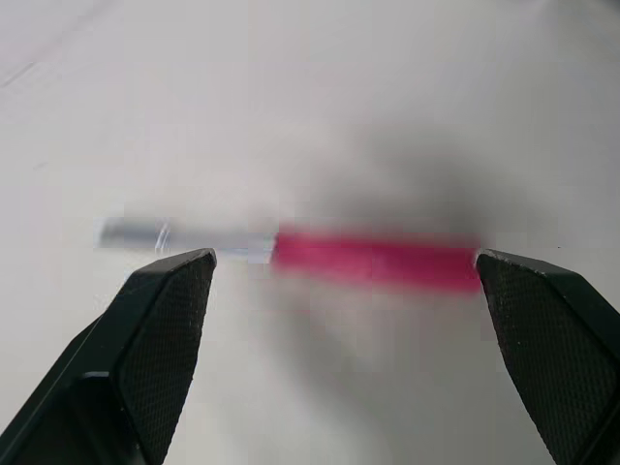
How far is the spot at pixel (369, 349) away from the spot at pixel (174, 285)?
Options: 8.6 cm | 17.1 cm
8.6 cm
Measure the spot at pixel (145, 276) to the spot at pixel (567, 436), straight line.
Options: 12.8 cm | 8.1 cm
8.1 cm
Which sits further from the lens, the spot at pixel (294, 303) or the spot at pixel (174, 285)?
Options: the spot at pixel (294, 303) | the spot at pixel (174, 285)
the spot at pixel (294, 303)
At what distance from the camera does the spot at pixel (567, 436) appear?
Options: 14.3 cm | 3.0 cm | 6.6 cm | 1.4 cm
6.6 cm
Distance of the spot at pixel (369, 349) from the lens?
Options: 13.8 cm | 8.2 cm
13.8 cm
